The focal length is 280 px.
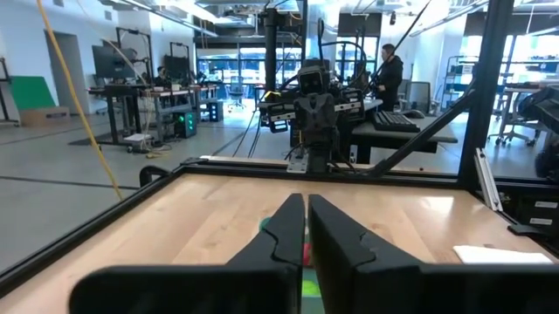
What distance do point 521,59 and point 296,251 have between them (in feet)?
18.78

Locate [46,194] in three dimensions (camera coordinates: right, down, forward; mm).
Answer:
(-2171, 318, 2584)

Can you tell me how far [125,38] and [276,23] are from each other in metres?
4.73

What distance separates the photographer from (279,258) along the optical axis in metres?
0.06

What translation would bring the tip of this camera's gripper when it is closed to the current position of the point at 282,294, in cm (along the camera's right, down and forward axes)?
(-1.0, -0.2, -7.3)

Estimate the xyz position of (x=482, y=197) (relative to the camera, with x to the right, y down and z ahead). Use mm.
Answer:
(443, 84, 618)

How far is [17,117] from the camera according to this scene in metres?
5.01

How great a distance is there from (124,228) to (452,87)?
5249mm

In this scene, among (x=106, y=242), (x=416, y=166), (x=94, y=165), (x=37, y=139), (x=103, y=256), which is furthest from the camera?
(x=37, y=139)

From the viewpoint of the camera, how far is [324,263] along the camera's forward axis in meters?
0.08

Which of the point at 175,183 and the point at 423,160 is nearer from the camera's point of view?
the point at 175,183

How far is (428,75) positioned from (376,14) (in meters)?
1.32

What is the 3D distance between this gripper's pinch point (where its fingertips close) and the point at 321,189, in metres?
0.56

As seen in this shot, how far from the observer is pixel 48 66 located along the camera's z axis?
5181mm

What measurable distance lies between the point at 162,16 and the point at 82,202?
3.96 meters

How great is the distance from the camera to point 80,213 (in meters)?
2.25

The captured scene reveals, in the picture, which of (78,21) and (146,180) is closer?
(146,180)

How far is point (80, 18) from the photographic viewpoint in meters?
5.10

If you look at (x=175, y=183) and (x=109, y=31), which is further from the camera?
(x=109, y=31)

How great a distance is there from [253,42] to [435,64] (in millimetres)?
3101

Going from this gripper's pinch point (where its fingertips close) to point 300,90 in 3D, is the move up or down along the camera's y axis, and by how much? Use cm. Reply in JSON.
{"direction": "up", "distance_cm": 15.6}

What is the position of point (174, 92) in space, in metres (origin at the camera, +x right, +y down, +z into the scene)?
(-1.721, -1.072, 4.516)

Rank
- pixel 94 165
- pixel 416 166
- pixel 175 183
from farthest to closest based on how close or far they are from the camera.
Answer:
1. pixel 94 165
2. pixel 416 166
3. pixel 175 183

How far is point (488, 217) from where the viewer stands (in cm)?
53.7

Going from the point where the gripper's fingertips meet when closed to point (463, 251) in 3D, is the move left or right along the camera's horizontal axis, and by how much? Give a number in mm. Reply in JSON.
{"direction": "right", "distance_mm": 261}

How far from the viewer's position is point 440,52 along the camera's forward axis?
4509 mm

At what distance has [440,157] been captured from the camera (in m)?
0.93
